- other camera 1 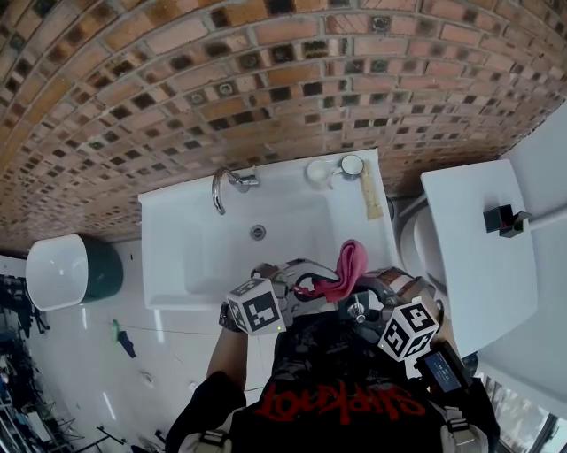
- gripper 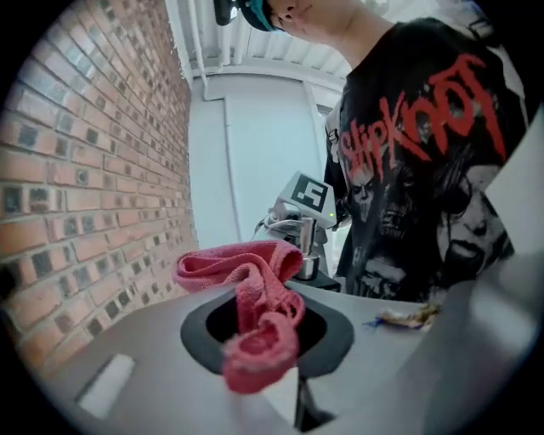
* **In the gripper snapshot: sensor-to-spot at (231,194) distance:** 1.122 m
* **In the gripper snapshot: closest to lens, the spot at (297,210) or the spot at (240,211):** the spot at (297,210)
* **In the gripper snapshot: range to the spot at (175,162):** 0.740 m
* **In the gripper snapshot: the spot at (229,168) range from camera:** 1.095 m
